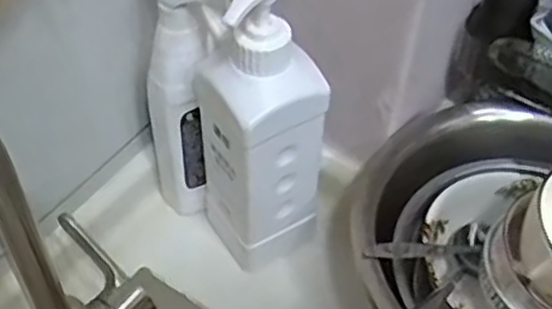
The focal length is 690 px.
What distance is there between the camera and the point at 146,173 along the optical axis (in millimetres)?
661

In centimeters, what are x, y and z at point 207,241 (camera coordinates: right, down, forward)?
(-6.5, 8.2, 65.0)

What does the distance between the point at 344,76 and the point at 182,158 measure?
0.157 metres

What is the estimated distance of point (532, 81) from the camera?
23.98 inches

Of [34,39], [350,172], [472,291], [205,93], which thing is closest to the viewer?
[34,39]

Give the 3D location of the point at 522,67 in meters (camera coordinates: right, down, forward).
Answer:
(0.207, -0.073, 0.604)

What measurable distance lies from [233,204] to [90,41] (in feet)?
0.580

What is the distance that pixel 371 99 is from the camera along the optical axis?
0.593 metres

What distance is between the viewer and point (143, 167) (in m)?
0.659

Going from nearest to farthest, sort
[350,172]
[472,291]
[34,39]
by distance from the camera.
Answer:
[34,39] → [472,291] → [350,172]

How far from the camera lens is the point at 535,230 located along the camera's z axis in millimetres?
491

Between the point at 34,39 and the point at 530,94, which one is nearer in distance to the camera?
the point at 34,39

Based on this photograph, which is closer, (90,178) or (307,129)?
(307,129)

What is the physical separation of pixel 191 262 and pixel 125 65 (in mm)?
190

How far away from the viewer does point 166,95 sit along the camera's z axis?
1.828 feet

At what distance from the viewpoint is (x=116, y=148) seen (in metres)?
0.627

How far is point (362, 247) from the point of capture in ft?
1.765

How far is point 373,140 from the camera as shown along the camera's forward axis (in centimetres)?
62.7

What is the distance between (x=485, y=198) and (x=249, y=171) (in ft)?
0.768

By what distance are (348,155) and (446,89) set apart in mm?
132

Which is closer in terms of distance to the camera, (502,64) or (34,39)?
(34,39)

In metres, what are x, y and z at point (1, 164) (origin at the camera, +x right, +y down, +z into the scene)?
(-0.137, 0.005, 0.340)

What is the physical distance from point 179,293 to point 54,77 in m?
0.227
